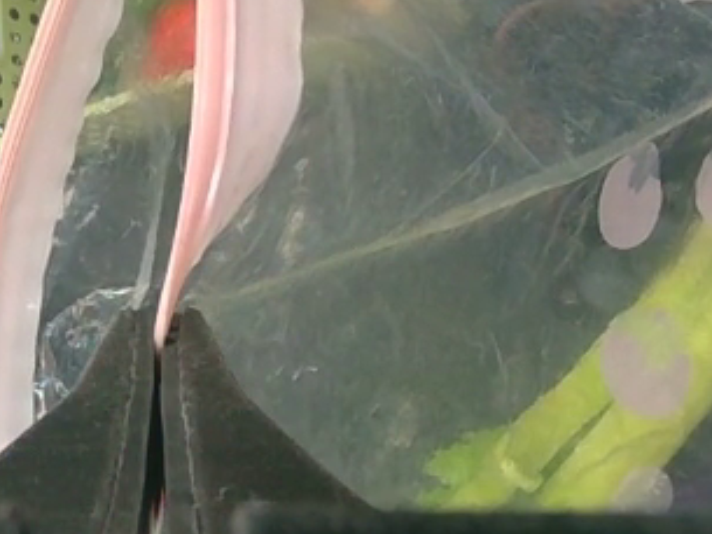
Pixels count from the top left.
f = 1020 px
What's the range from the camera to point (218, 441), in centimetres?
Its depth is about 9.5 centimetres.
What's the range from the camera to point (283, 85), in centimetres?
Its depth is about 13.5 centimetres.
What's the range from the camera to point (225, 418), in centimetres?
Its depth is about 10.2 centimetres.
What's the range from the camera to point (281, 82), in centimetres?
Its depth is about 13.4 centimetres.
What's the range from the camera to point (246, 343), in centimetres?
Its depth is about 15.3 centimetres.
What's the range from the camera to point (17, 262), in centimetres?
Its depth is about 16.0 centimetres.
